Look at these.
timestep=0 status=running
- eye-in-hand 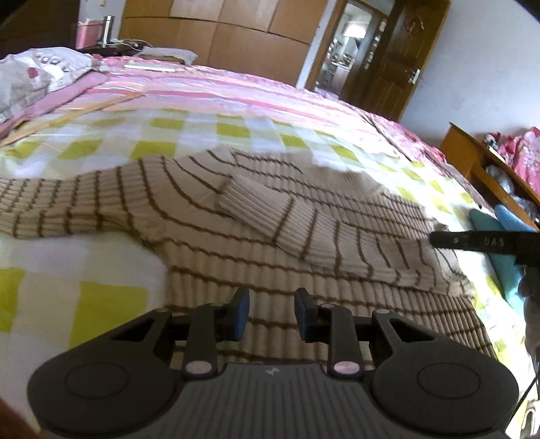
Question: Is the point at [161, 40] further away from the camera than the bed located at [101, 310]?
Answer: Yes.

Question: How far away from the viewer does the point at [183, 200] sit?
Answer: ~21.9 centimeters.

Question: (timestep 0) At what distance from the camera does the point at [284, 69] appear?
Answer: ~188.6 centimeters.

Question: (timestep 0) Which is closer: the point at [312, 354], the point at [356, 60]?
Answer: The point at [312, 354].

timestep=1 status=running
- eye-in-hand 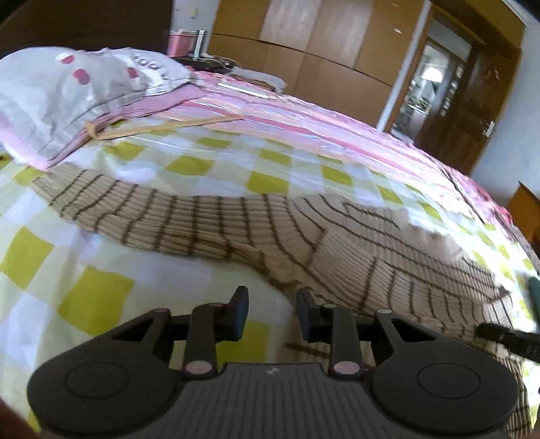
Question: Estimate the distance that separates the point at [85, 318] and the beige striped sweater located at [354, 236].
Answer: ~27.9 centimeters.

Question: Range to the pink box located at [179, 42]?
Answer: ~100.3 centimeters.

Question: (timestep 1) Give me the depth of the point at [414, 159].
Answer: ~81.1 centimeters.

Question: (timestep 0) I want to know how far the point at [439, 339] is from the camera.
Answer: ~6.5 centimeters.

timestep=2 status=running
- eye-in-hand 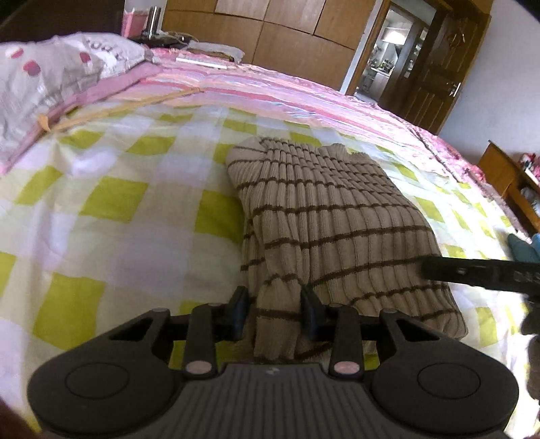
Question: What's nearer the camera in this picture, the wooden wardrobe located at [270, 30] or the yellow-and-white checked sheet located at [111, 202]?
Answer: The yellow-and-white checked sheet.

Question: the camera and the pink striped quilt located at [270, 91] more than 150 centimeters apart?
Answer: No.

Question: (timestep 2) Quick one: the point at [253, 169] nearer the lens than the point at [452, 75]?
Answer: Yes.

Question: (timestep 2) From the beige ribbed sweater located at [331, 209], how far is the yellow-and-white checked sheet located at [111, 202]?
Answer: ~18.9 centimeters.

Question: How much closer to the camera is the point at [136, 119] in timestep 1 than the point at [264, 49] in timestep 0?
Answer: 128.2 centimeters.

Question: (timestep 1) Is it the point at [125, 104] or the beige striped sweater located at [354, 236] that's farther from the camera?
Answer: The point at [125, 104].

